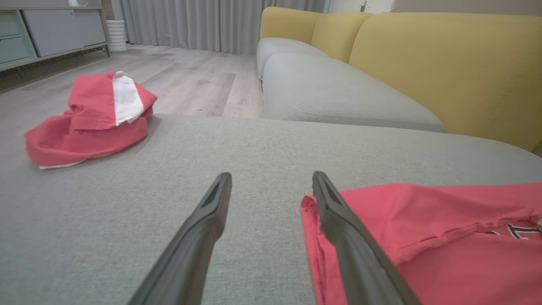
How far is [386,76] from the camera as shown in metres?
1.067

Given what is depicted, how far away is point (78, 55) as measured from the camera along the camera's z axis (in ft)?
7.336

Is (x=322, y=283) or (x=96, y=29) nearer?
(x=322, y=283)

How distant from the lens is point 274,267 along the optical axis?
0.177 metres

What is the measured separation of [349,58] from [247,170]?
5.323 ft

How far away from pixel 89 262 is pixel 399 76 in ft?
3.968

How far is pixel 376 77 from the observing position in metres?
1.160

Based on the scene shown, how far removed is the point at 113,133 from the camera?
10.90 inches

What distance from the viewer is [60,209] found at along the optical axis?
0.662 ft

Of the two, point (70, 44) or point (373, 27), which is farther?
point (70, 44)

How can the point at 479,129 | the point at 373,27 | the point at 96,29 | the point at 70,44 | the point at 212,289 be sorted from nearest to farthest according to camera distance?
the point at 212,289
the point at 479,129
the point at 373,27
the point at 70,44
the point at 96,29

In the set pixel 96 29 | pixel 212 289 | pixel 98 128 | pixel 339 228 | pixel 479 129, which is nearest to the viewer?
pixel 339 228

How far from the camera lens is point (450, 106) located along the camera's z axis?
704mm

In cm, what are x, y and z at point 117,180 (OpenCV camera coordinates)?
(-18.3, 2.1, 24.0)

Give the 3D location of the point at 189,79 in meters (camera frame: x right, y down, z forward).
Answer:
(-0.758, -0.769, 1.894)

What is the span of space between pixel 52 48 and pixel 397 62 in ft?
8.251

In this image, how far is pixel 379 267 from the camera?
0.061 metres

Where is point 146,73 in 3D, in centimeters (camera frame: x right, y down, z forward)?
(-117.3, -82.7, 189.8)

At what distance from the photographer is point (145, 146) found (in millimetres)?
302

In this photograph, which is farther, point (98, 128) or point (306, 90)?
point (306, 90)

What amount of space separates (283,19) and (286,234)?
110.76 inches

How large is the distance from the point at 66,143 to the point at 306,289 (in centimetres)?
34.0

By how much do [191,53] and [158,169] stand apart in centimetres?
329.0
